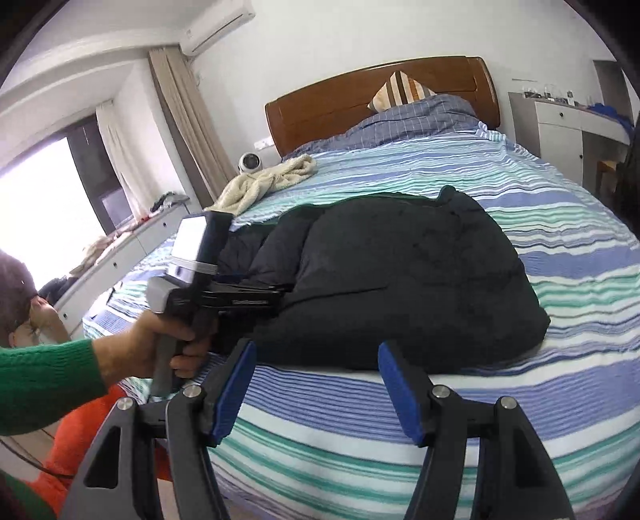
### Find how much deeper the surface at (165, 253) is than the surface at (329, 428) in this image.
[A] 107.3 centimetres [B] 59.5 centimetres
[B]

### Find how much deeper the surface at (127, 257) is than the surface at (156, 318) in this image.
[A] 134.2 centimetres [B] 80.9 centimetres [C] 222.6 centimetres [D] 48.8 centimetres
[A]

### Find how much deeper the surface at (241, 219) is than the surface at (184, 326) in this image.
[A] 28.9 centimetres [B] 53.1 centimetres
[B]

